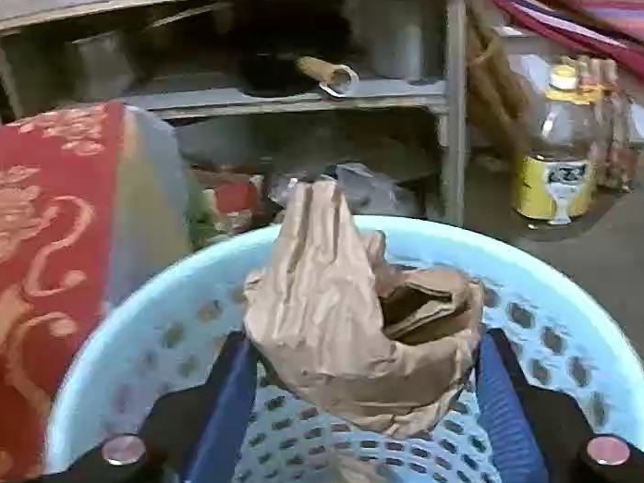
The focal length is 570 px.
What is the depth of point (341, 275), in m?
0.112
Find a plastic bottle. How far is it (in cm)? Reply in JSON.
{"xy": [552, 181], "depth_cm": 100.4}
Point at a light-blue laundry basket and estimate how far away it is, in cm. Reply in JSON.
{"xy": [157, 344], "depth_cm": 26.5}
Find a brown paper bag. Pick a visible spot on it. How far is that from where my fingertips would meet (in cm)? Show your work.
Where the fingertips would meet: at (368, 350), depth ≈ 12.9 cm
Brown paper bag: at (378, 344), depth ≈ 10.8 cm
Forward = object depth − fingertip depth = 10.8 − 12.9 = -2.1 cm
Right of the fingertips ≈ 0.2 cm
Down from the fingertips ≈ -0.7 cm
Total distance = √(forward² + right² + down²) = √((-2.1)² + 0.2² + (-0.7)²) = 2.2 cm
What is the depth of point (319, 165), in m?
1.038
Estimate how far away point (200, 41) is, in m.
1.057
